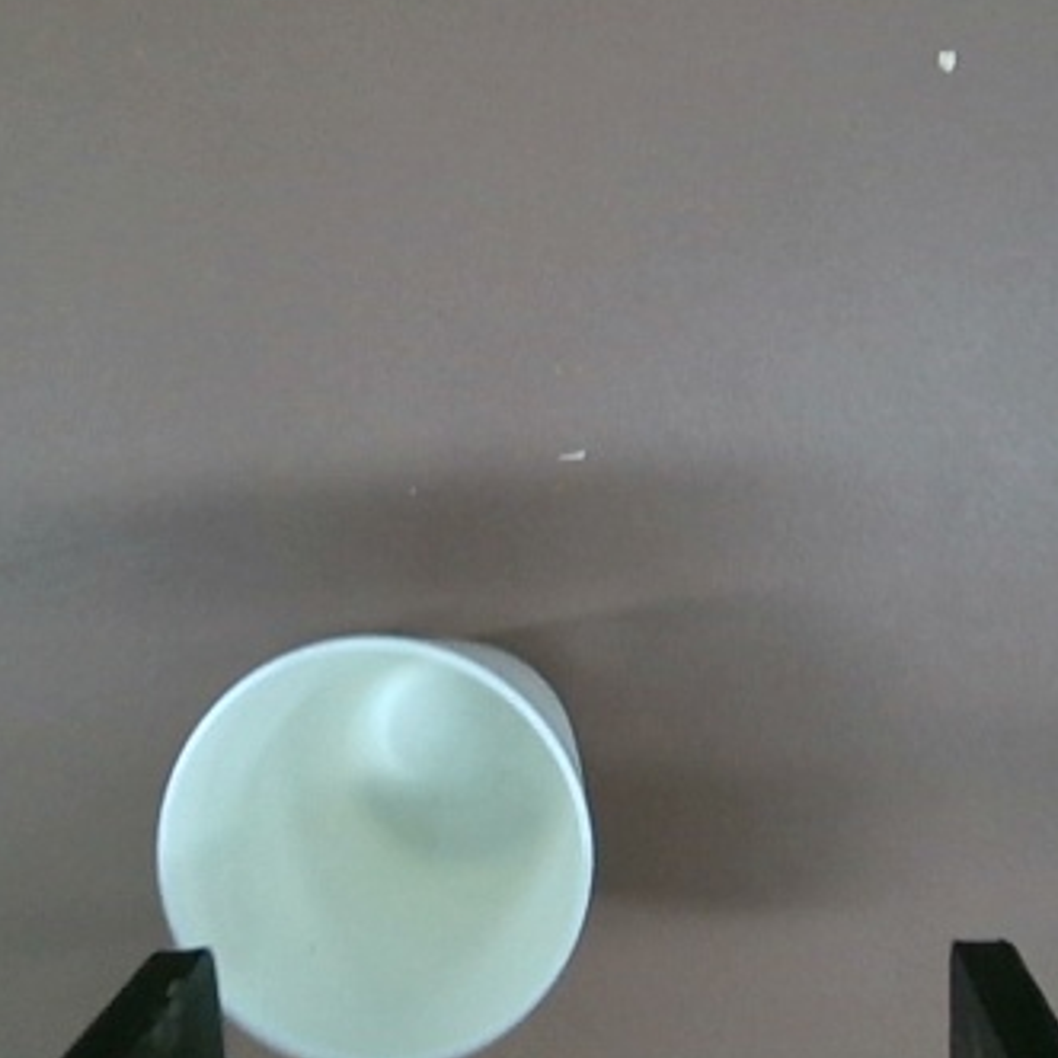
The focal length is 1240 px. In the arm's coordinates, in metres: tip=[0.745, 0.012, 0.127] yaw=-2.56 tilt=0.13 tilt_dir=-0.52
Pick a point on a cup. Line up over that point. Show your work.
Cup: pixel (378, 832)
Where the gripper would land: (648, 769)
Error right in the image ≈ -0.063 m
Error up in the image ≈ -0.014 m
Image right, in the arm's axes = (cos(yaw), sin(yaw)) = (cos(-2.56), sin(-2.56)) = (-0.836, -0.549)
Image up, in the arm's axes = (-sin(yaw), cos(yaw)) = (0.549, -0.836)
Move = error right * image right + error up * image up = -0.063 * (-0.836, -0.549) + (-0.014) * (0.549, -0.836) = (0.045, 0.046) m
New position = tip + move = (0.745, 0.012) + (0.045, 0.046) = (0.790, 0.058) m
Length of the move = sqrt(0.045^2 + 0.046^2) = 0.064 m
Lined up to begin with (within 0.02 m)? 0.064 >= 0.02, so no
